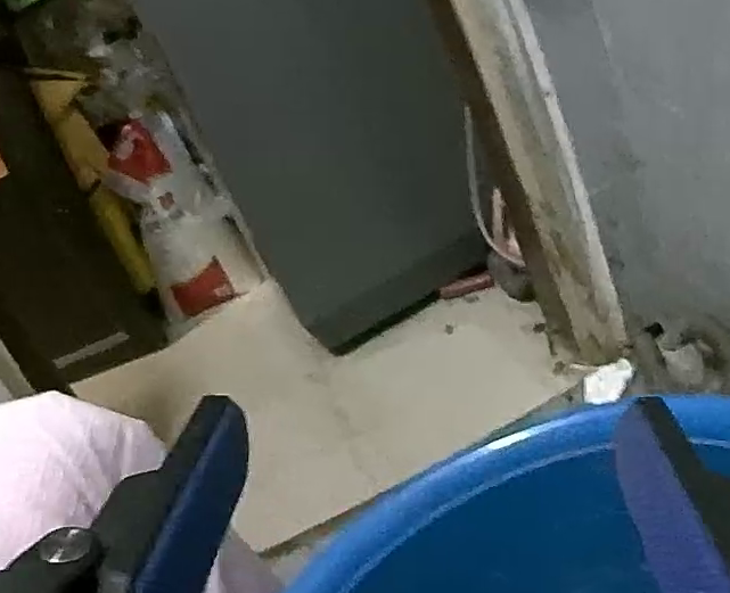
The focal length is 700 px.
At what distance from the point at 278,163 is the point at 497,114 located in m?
0.411

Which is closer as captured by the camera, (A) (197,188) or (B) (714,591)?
(B) (714,591)

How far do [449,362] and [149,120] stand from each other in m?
0.948

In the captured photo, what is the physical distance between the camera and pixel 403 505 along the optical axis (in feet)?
1.052

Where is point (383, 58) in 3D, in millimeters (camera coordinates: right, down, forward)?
(26, -379, 1077)

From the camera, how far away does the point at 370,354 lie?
4.072ft

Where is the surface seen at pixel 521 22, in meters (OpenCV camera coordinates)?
(0.171, -0.303, 0.722)

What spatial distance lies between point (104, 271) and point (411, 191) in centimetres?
78.6

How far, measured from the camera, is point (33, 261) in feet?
4.904

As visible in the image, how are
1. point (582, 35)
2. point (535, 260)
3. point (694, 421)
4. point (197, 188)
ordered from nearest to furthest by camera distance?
point (694, 421)
point (582, 35)
point (535, 260)
point (197, 188)

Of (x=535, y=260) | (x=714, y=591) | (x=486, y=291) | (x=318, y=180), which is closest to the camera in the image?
(x=714, y=591)

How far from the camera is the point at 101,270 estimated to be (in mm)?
1540

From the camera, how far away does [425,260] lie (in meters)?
1.235

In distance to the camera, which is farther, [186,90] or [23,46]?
[23,46]

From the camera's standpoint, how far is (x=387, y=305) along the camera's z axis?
1.256 m

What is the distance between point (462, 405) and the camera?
3.340 feet

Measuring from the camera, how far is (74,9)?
5.267 ft

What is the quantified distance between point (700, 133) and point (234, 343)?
3.546 ft

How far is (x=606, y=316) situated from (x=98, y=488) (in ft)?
2.445

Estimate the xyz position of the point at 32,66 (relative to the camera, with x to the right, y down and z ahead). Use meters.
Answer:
(-0.815, -0.532, 1.494)

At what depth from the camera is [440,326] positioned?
1.217m

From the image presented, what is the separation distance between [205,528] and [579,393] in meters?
0.886

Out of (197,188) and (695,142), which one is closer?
(695,142)
